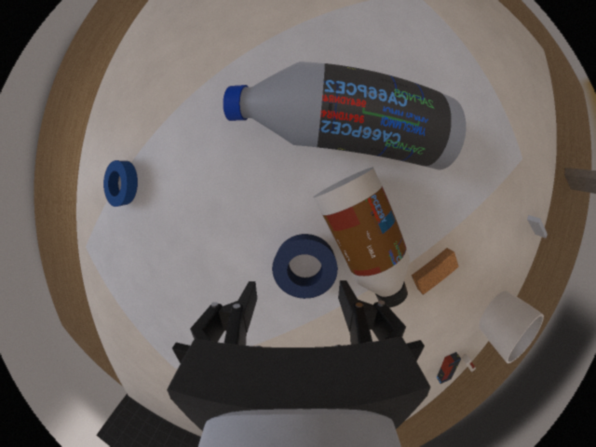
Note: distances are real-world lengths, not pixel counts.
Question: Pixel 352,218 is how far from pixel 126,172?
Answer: 24 cm

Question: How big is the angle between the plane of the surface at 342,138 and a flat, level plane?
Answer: 59 deg

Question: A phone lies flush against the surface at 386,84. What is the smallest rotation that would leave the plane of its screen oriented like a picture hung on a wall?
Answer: 70 deg

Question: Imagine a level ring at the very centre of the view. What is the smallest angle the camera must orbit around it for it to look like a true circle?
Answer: 12 deg

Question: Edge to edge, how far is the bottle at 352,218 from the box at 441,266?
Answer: 2 cm

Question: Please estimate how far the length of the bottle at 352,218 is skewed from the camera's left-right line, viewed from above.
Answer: 62 deg

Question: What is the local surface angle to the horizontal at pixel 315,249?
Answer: 0 deg

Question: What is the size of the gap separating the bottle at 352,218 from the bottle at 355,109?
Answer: 1 cm

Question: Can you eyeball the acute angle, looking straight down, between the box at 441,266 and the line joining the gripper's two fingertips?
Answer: 35 deg

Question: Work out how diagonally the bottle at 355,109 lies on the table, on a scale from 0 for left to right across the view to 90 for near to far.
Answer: 6 deg

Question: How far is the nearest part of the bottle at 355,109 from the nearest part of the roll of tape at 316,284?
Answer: 8 cm

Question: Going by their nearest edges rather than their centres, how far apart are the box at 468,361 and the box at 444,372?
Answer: 2 cm

